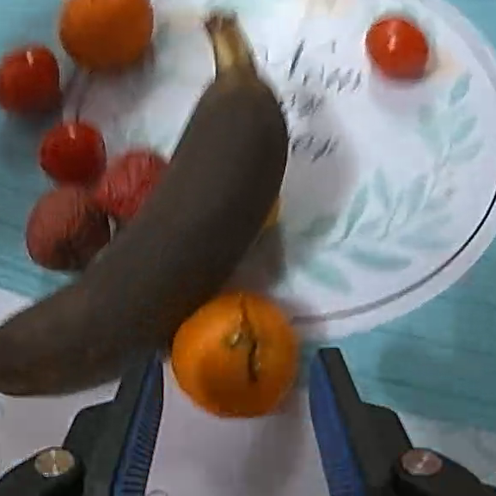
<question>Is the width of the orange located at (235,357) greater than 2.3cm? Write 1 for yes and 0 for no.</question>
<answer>1</answer>
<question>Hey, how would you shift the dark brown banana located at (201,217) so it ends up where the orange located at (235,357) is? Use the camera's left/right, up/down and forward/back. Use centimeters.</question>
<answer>Right by 0.9cm, down by 3.9cm and back by 0.5cm.</answer>
